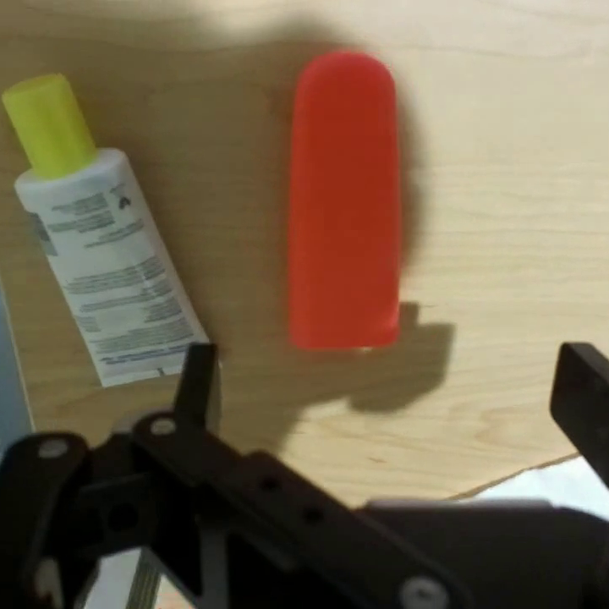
After a pan to centre the yellow cap near x=52, y=127 that goes twice as far as needed, on which side of centre does the yellow cap near x=52, y=127 end up, right or left?
Right
Sweeping your eyes across from the right edge, would the yellow cap near x=52, y=127 be seen before or after the midpoint?
After
